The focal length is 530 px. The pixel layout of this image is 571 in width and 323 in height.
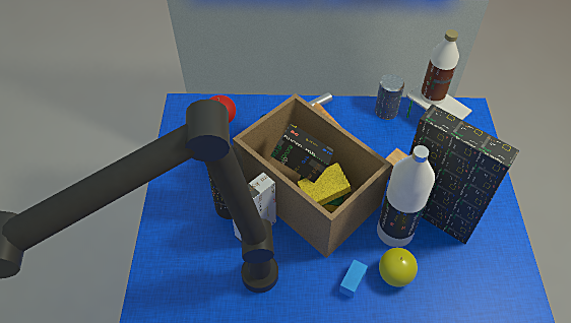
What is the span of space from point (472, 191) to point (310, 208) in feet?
1.13

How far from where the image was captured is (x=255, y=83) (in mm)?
1791

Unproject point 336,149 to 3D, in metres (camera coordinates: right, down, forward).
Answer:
(0.125, -0.028, 1.266)

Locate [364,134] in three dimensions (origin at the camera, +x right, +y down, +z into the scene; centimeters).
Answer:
(21.5, -7.3, 141.6)

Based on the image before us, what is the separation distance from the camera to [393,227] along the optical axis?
1152 millimetres

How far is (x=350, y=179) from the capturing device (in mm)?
1303

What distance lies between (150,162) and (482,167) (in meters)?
0.64

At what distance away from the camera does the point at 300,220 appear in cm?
118.6

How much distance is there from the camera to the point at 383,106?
140.3cm

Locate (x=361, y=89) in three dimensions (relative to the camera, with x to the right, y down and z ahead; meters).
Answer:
(0.265, -0.250, 1.805)

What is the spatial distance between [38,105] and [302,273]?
1791 mm

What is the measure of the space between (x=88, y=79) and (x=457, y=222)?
1.98m

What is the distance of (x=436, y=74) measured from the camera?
128.2cm

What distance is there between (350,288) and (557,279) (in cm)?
122.7

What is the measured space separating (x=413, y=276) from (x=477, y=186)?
0.24 m

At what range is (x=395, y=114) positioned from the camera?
4.708ft

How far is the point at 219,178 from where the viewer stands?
823 millimetres

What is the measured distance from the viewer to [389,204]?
1.11 meters
